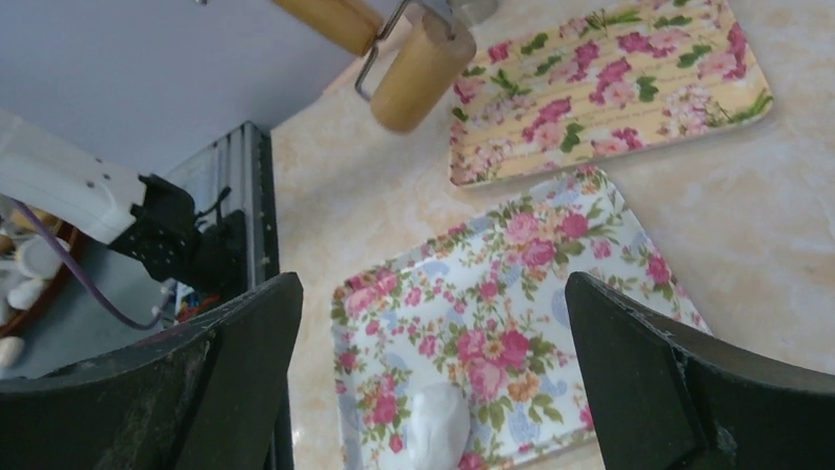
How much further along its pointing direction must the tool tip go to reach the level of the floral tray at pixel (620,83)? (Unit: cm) 32.6
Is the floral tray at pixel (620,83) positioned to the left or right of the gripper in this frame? right
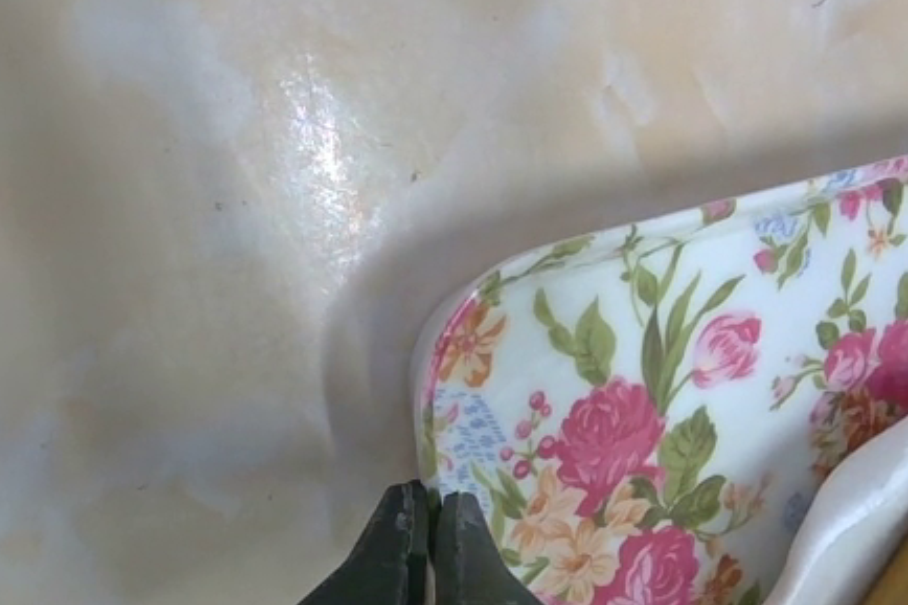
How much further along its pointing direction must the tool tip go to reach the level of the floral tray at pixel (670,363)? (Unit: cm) 4.0
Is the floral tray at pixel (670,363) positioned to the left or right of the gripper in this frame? right
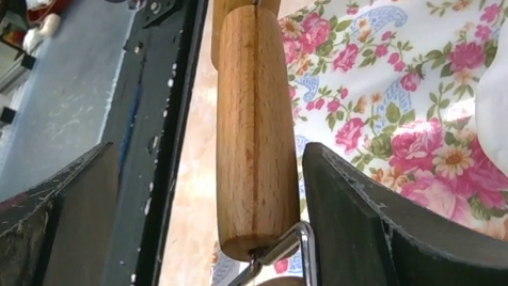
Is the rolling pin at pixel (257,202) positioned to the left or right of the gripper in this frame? right
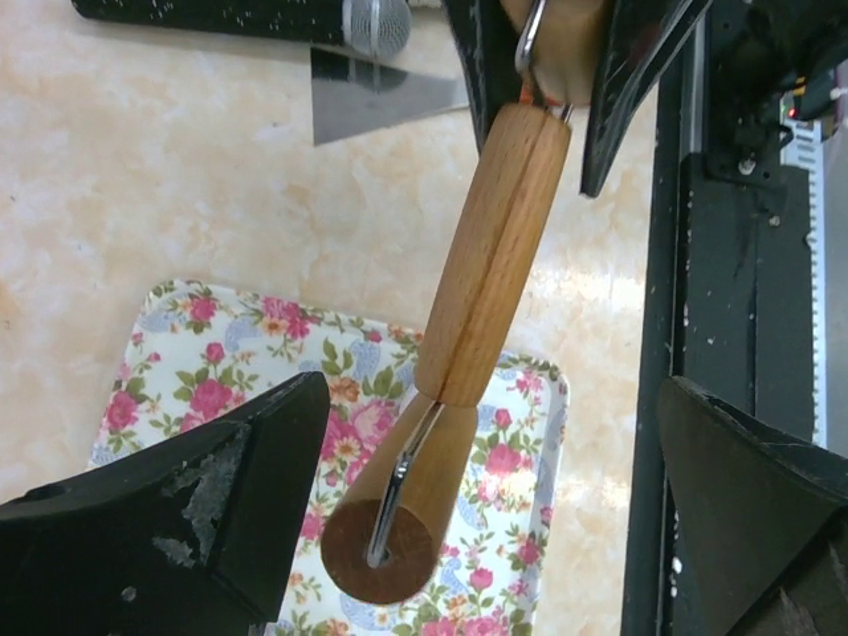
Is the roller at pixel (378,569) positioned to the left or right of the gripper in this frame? left
